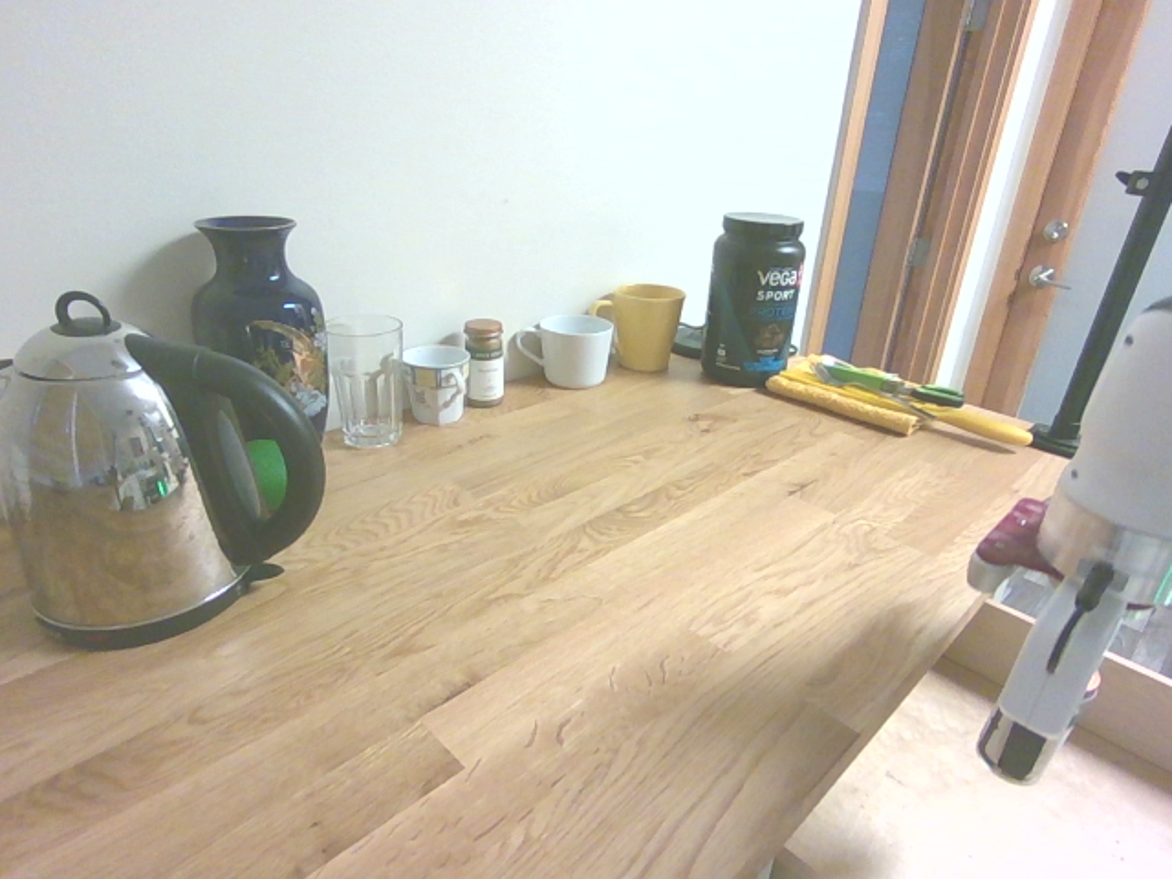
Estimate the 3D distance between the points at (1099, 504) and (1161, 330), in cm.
10.4
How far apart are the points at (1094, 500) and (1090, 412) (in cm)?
5.2
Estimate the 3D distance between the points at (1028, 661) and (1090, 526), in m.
0.089
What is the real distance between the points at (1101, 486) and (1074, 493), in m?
0.017
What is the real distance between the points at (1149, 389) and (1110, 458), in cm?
4.5
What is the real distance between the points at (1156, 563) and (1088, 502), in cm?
4.6
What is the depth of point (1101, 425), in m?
0.413
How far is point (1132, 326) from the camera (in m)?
0.402
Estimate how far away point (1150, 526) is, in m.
0.402
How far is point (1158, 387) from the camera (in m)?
0.382
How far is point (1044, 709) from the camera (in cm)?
41.5
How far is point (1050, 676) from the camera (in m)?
0.410
